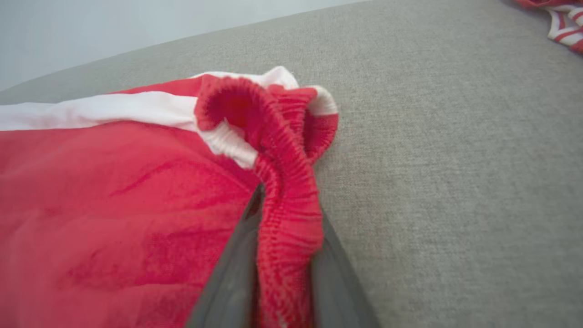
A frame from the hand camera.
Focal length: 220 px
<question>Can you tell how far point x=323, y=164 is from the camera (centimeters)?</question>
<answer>It's roughly 12 cm from the lens.</answer>
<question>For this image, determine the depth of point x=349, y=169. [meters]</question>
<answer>It's about 0.12 m away.</answer>
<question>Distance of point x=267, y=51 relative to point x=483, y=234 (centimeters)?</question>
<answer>Roughly 21 cm in a straight line.</answer>
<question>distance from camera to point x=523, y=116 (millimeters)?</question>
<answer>Somewhere near 112 mm.</answer>
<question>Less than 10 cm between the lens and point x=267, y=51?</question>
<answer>No.</answer>
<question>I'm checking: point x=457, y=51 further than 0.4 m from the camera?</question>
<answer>No.</answer>
